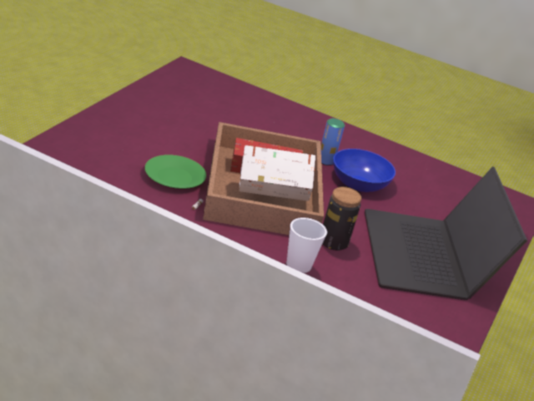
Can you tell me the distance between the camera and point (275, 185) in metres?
2.396

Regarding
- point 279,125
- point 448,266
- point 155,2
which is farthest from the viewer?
point 155,2

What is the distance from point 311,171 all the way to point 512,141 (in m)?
2.864

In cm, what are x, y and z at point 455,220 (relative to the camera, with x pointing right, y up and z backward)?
(51.5, -5.3, -251.1)

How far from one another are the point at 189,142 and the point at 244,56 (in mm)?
2645

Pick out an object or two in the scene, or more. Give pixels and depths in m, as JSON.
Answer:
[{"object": "cup", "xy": [304, 243], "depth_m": 2.192}, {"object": "plate", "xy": [175, 171], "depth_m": 2.523}]

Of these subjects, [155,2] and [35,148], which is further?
[155,2]

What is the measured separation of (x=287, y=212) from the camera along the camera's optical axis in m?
2.344

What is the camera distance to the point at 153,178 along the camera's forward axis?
2447 mm

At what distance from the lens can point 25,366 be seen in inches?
95.49

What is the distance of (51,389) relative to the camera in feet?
7.932

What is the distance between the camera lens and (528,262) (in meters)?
3.999

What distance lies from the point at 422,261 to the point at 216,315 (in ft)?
2.029

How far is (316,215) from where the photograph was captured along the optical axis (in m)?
2.345

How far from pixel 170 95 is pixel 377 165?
697mm

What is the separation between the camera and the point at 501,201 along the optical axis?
235.6 cm

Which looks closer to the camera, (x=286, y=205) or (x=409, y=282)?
(x=409, y=282)

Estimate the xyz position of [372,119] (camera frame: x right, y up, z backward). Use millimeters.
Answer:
(560, 432, -4890)
